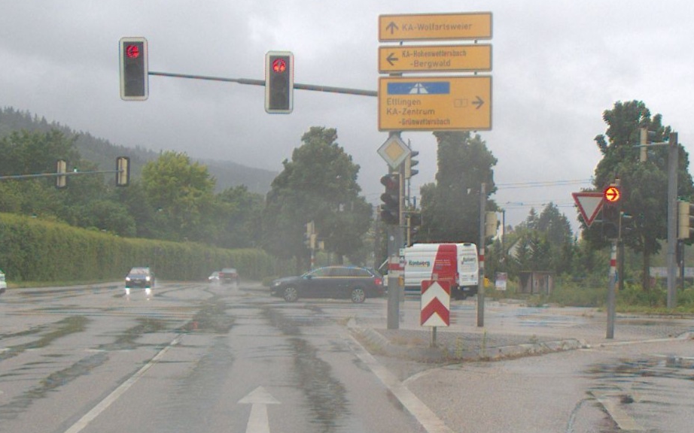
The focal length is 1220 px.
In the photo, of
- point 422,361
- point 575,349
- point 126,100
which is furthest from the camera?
point 126,100

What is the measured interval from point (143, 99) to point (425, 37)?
259 inches

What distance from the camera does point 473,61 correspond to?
91.6 ft

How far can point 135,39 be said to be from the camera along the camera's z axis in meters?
27.6

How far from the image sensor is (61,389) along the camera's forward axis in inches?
543

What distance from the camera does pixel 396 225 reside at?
68.4ft

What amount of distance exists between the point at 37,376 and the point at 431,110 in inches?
571

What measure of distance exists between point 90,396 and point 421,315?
8306 millimetres

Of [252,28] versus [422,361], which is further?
[252,28]

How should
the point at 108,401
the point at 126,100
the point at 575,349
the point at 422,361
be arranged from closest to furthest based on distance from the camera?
the point at 108,401 → the point at 422,361 → the point at 575,349 → the point at 126,100

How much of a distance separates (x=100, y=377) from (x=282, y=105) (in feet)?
43.9

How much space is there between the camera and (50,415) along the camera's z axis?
1166 centimetres

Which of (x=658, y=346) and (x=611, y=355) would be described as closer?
(x=611, y=355)

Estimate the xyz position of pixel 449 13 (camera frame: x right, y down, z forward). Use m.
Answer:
(2.33, -4.42, 28.02)

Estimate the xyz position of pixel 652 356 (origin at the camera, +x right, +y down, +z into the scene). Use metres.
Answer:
(5.51, 2.42, 22.05)

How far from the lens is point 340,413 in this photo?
67.5 feet

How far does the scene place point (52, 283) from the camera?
73795 millimetres

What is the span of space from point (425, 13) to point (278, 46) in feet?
11.4

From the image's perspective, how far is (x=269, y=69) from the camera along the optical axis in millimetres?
27872

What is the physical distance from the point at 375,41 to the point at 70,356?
12368 mm

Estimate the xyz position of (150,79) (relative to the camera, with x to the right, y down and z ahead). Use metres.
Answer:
(-4.50, -3.01, 27.84)

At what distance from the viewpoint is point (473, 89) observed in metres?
27.9
